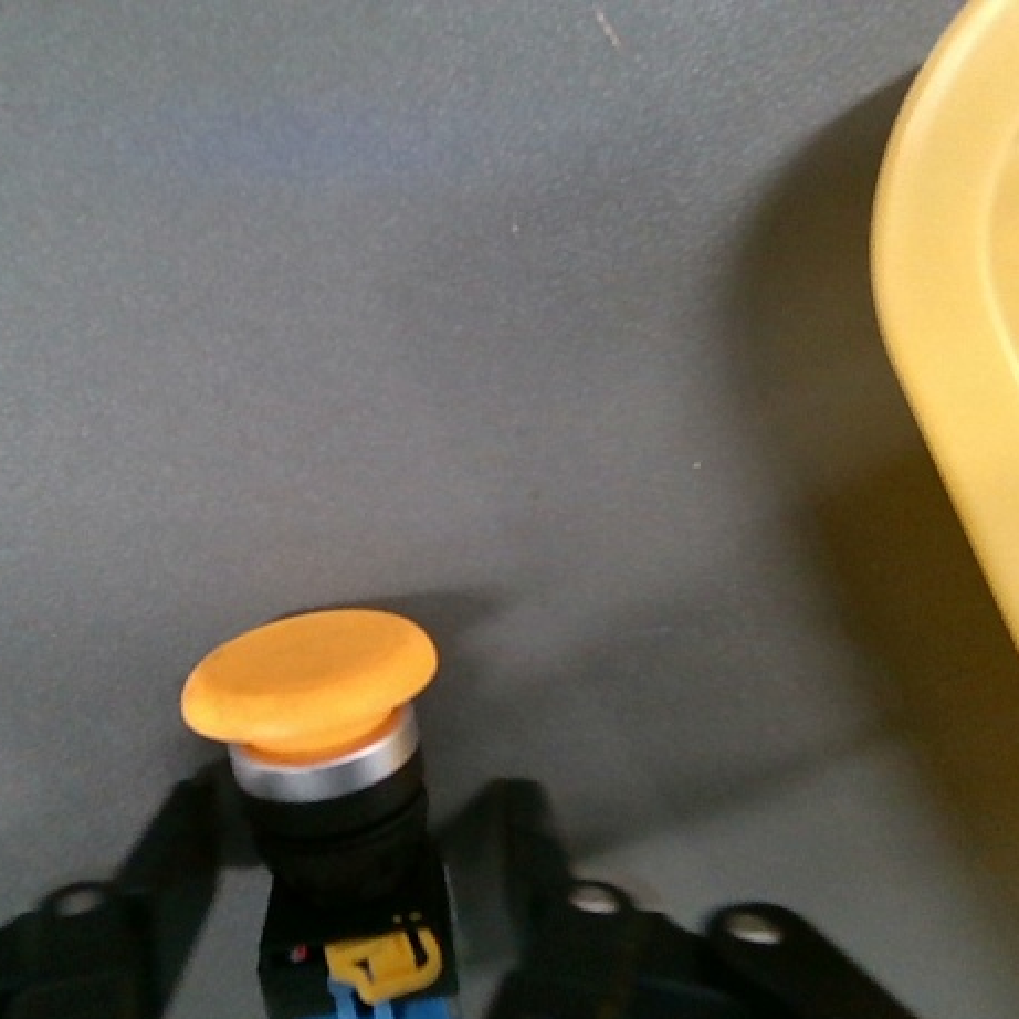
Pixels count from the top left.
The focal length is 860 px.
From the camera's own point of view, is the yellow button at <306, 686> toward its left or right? left
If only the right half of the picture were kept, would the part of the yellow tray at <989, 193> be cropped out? no
